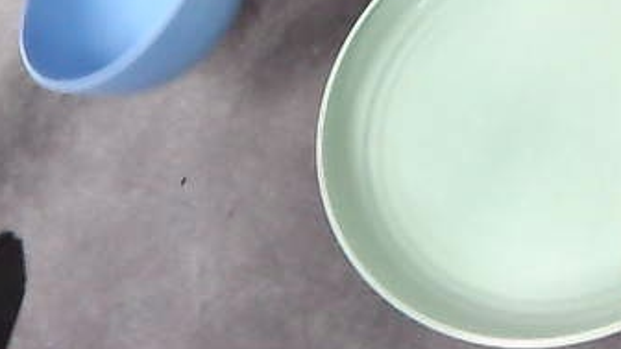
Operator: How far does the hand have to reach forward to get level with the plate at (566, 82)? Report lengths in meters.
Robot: approx. 0.229 meters
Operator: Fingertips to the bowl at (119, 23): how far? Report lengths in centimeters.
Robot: approx. 37.4 centimeters
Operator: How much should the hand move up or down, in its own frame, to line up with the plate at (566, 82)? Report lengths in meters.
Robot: 0.069 meters down
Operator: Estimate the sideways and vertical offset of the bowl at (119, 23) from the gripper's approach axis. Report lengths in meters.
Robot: 0.120 meters left; 0.081 meters down
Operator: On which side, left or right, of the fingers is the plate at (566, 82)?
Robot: right
